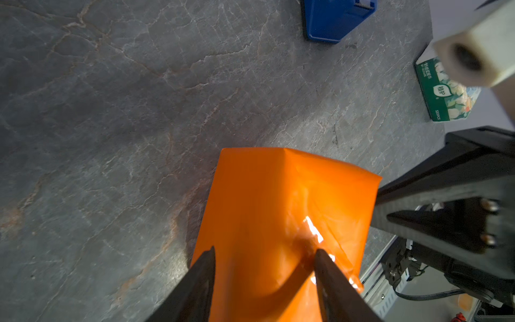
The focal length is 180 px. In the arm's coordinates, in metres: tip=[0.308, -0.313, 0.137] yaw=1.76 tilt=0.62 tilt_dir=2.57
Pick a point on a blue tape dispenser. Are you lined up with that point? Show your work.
Blue tape dispenser: at (334, 19)
Where the gripper would land, going straight down: (259, 263)
Offset right in the picture ≈ 0.132 m
Offset up in the picture ≈ 0.197 m
Picture right, in the arm's axes = (cos(yaw), sin(yaw)) = (cos(1.76), sin(1.76)) = (-0.188, 0.982)
Picture up, in the arm's axes = (-sin(yaw), cos(yaw)) = (-0.982, -0.188)
Move = offset right · picture right + offset up · picture up = 0.132 · (-0.188, 0.982) + 0.197 · (-0.982, -0.188) = (-0.218, 0.093) m
New position = tip + move = (0.308, -0.313) + (-0.218, 0.093) = (0.090, -0.220) m
Length of the move = √((-0.218)² + 0.093²) = 0.237 m
Lined up (within 0.02 m)? 0.237 ≥ 0.02, so no
